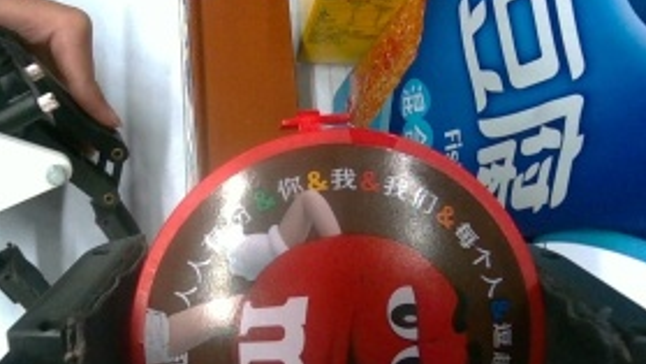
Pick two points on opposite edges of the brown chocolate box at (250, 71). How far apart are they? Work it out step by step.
Real span ≈ 4.7 cm
Opposite edges: (194, 76), (293, 69)
Span in pixels = √((293 − 194)² + (76 − 69)²) = 99 px
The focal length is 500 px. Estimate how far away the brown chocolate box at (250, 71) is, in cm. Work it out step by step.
Depth = focal length × real span / span in pixels = 500 × 4.7 / 99 = 23.7 cm
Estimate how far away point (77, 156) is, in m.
0.22
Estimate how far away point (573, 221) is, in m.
0.13
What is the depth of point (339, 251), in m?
0.08
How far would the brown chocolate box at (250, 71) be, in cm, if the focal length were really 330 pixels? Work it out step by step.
Depth = focal length × real span / span in pixels = 330 × 4.7 / 99 = 15.7 cm
